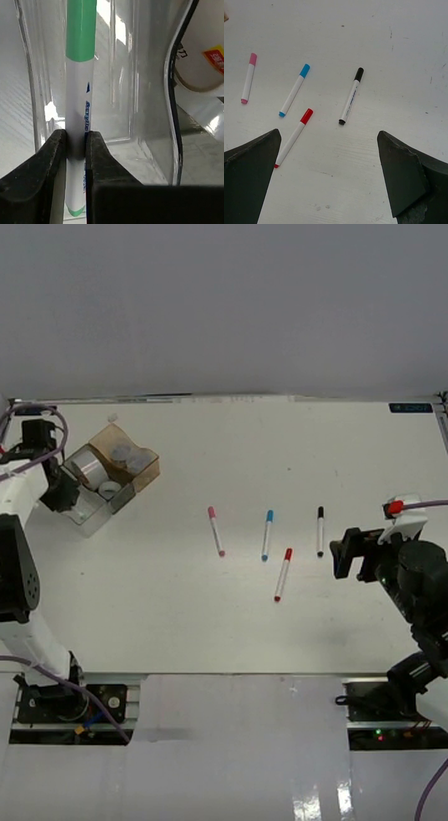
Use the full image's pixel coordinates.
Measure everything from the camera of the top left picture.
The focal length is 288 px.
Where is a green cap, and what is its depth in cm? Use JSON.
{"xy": [82, 22], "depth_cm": 11.7}
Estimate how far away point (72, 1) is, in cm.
11.5
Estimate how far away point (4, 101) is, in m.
0.20
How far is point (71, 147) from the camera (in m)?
0.14
